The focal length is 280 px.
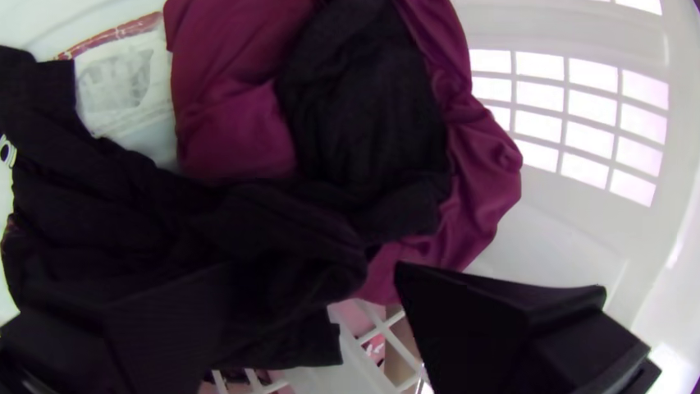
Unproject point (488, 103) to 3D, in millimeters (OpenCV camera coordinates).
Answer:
(103, -67, 182)

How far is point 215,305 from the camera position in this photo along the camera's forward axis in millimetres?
82

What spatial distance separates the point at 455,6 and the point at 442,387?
224 millimetres

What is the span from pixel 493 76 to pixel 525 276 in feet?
0.48

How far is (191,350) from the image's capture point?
0.07m

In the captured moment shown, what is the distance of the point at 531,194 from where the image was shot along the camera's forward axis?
17.7 centimetres

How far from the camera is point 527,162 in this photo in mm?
172

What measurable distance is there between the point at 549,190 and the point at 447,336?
152mm

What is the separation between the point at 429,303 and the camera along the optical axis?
3.35 inches

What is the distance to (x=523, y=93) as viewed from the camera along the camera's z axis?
159 mm

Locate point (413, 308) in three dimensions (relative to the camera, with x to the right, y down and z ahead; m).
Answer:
(0.024, 0.040, 0.095)

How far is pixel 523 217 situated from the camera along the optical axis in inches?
7.16

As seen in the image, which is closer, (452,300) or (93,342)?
(93,342)

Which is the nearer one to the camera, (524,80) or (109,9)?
(109,9)

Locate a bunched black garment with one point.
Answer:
(130, 216)

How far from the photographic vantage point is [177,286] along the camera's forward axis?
6.1cm

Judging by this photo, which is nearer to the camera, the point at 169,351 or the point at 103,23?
the point at 169,351

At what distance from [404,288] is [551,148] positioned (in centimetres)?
14.6
